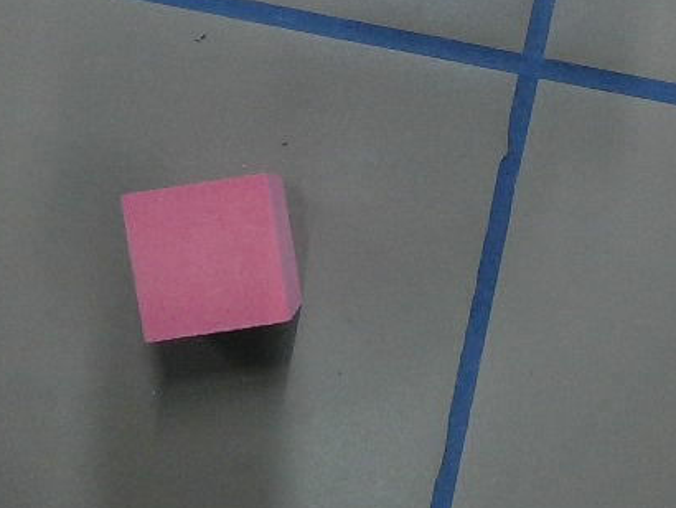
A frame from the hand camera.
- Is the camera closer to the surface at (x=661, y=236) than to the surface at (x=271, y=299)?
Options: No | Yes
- No
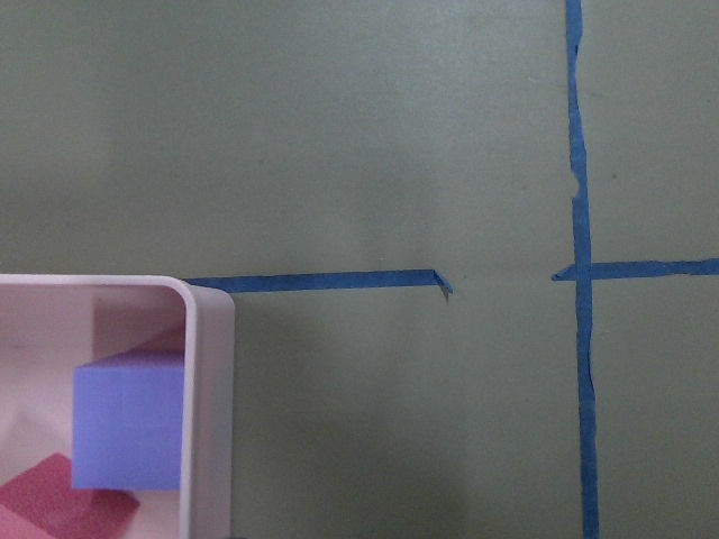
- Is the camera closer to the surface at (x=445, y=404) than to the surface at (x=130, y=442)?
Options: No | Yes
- No
